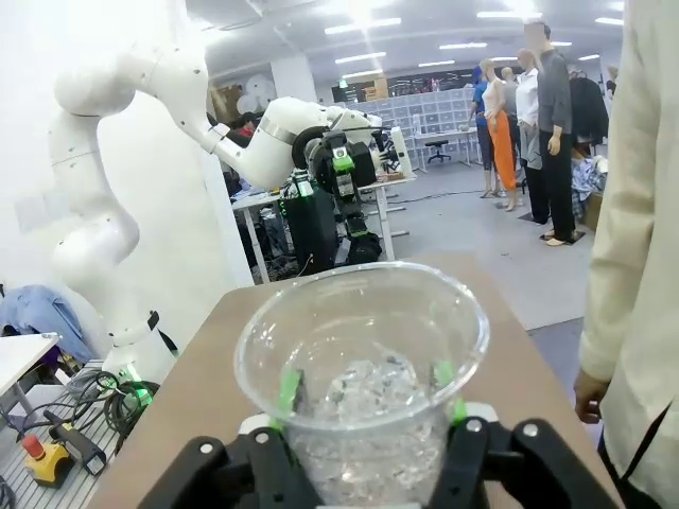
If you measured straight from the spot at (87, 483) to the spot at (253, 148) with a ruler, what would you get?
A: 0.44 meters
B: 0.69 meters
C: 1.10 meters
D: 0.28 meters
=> B
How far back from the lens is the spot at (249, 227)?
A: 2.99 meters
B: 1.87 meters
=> A
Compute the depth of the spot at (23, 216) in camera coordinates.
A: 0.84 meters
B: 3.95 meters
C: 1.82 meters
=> C
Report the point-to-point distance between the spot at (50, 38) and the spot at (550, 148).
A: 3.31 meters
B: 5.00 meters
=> A
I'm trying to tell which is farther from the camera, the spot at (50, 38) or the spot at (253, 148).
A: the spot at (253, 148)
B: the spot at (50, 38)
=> B
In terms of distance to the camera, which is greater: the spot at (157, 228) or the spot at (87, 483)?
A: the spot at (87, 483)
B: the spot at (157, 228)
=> B
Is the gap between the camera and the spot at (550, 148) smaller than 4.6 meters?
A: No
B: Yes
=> B
